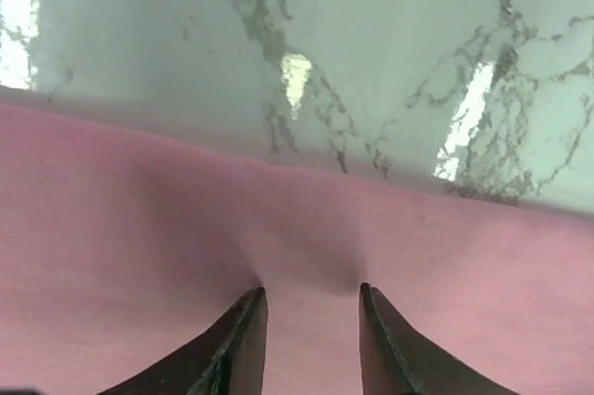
Question: What lateral offset do the fingertips have to make up to be aligned with the pink cloth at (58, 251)?
Answer: Left: 6.2 cm

